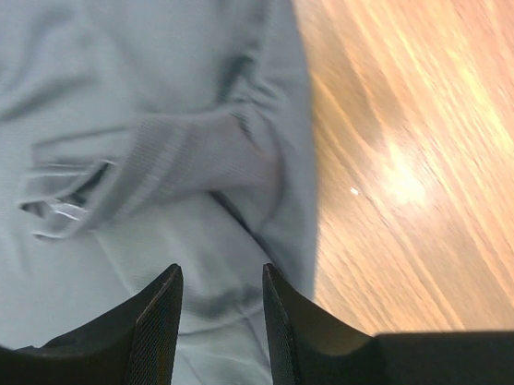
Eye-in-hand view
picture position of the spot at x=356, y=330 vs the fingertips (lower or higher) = lower
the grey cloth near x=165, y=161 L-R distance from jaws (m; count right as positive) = -0.015
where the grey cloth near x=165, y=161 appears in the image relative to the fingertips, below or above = above
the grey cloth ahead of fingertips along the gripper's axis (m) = 0.006
